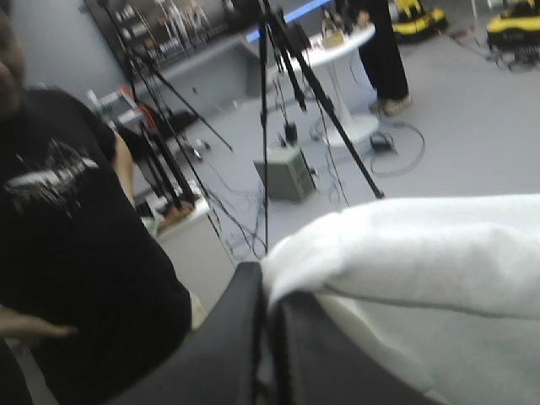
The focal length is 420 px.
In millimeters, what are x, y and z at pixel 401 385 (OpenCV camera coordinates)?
(20, 31, 63)

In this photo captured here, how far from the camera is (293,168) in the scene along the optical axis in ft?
9.026

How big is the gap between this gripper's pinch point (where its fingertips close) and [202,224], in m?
1.932

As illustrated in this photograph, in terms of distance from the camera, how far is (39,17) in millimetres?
3286

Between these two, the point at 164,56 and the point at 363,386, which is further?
the point at 164,56

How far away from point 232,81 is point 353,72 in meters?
1.171

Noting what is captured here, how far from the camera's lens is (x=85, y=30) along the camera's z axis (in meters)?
3.431

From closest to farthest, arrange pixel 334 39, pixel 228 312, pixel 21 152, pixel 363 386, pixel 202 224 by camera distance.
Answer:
pixel 363 386 → pixel 228 312 → pixel 21 152 → pixel 202 224 → pixel 334 39

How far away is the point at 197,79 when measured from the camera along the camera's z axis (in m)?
3.982

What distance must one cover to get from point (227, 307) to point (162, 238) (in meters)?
1.965

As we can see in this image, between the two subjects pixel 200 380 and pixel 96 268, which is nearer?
pixel 200 380

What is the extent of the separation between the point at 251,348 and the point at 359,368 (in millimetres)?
20

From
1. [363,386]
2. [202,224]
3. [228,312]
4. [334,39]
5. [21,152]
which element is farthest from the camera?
[334,39]

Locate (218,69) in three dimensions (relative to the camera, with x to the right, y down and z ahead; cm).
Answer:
(-46.5, -108.0, 401.5)

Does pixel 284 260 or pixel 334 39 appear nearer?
pixel 284 260

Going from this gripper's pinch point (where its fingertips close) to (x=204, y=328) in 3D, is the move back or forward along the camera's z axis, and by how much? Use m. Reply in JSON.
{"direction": "back", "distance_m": 0.038}

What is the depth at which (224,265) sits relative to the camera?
2.116 metres

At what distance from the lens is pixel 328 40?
2.821 m

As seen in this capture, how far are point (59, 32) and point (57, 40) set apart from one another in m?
0.061

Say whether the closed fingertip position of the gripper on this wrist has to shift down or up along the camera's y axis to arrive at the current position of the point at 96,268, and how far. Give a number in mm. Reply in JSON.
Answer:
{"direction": "down", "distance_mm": 121}

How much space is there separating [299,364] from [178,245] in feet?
6.589

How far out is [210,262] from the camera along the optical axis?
2.090 metres

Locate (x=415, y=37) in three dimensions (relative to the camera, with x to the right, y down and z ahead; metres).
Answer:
(1.545, -1.500, 4.366)

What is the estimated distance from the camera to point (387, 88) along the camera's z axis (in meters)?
3.195

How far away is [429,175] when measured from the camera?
2.548m

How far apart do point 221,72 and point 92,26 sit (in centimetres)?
117.2

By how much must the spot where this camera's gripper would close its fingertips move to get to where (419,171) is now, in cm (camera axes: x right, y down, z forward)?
(95.5, -9.5, 249.9)
